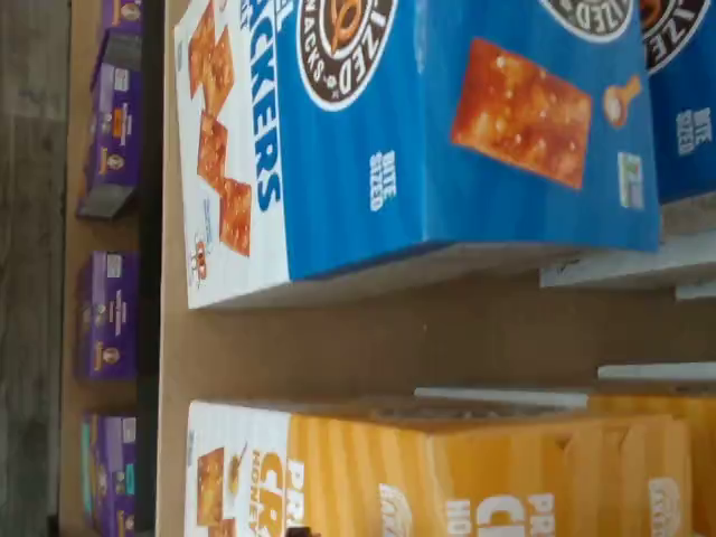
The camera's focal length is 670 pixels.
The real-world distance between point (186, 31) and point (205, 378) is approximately sixteen centimetres.
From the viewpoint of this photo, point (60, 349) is ninety-five centimetres away.
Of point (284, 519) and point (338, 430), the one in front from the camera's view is point (338, 430).
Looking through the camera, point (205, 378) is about thirty-three centimetres away.
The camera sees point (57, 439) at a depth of ninety-four centimetres.
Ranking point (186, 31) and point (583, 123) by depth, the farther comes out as point (186, 31).
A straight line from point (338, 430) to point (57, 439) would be ninety centimetres long.
